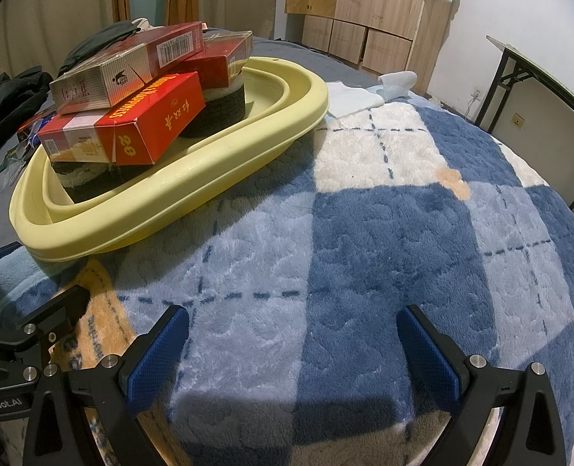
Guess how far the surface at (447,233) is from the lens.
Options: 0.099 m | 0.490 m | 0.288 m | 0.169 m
0.169 m
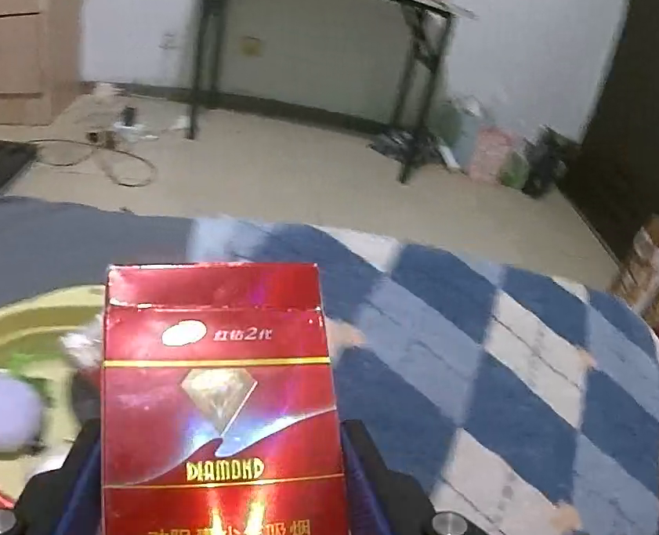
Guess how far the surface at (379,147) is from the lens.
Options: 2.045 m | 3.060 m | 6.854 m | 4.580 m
2.045 m
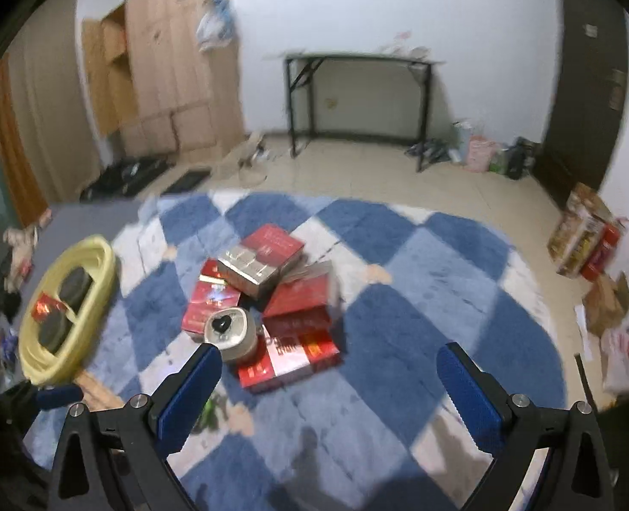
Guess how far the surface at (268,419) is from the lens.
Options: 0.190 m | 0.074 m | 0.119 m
0.190 m
